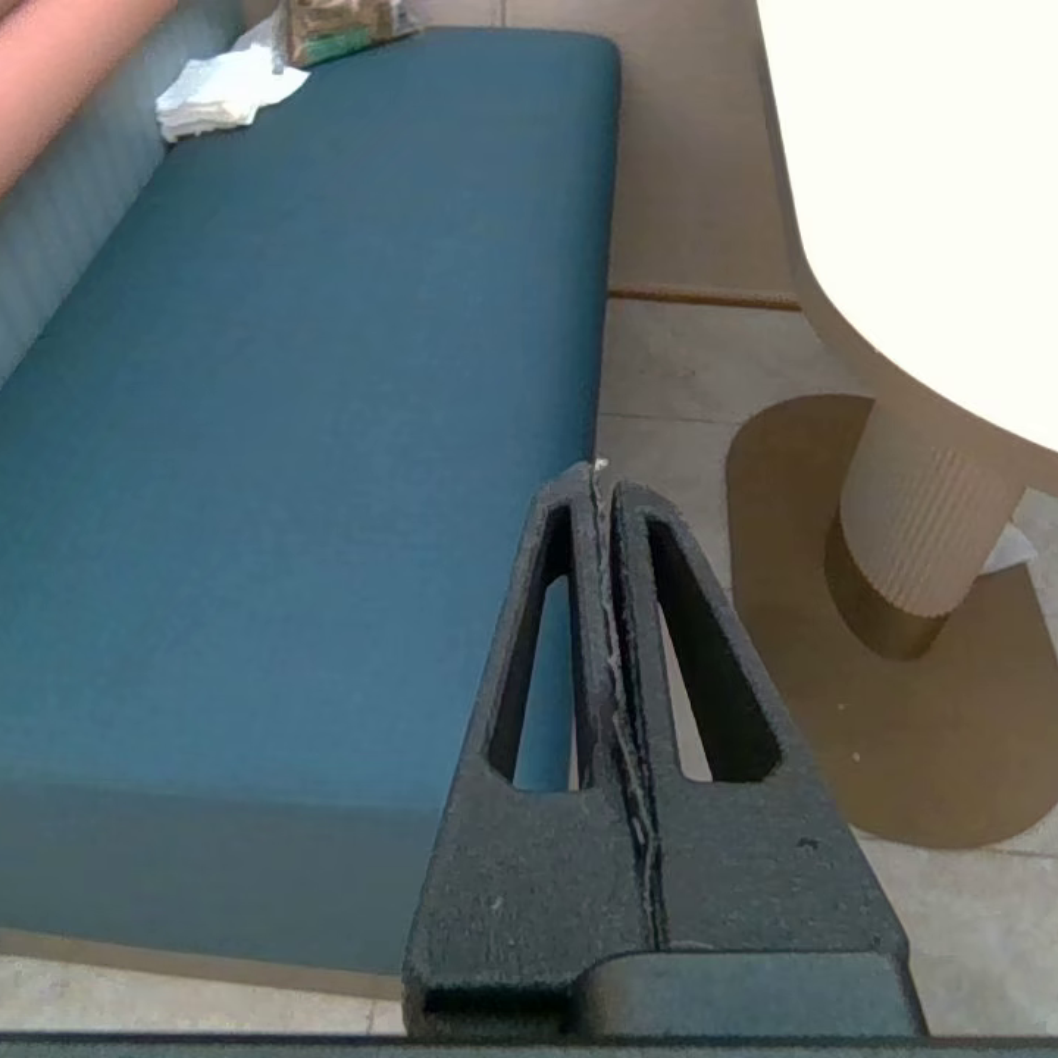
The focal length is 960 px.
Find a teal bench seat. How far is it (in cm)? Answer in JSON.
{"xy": [118, 717], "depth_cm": 58.0}
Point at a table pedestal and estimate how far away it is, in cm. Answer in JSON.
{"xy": [901, 641], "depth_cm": 116.0}
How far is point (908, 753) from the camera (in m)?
1.116
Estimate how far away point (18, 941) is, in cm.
86.2
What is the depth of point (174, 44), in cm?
113.8
